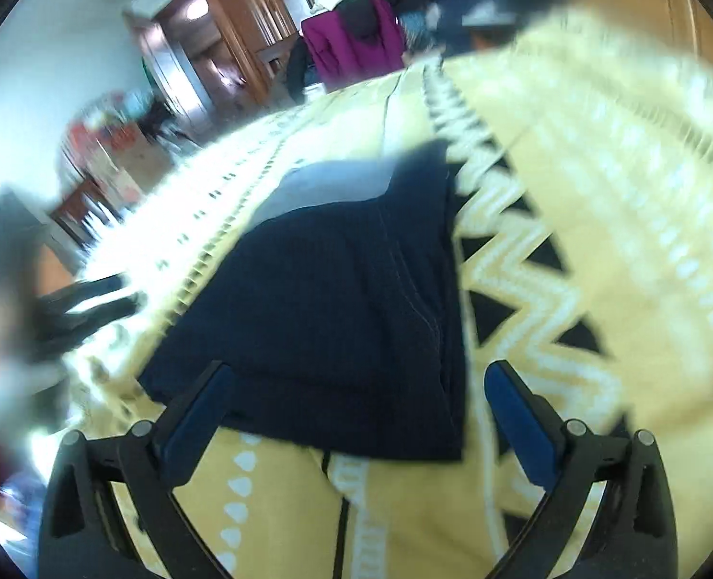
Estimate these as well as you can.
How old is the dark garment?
The photo can't show how old the garment is.

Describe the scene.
A dark navy garment with a lighter grey-blue section lies on a yellow patterned cover with black and white zigzags. Two dark gripper fingers with blue inner pads reach in from the bottom of the view. The blurry background shows a purple garment, wooden furniture and a cluttered pile by a pale wall.

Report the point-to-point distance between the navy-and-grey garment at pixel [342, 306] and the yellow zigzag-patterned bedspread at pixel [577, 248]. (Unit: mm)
Around 185 millimetres.

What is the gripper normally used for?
Grasping and holding objects.

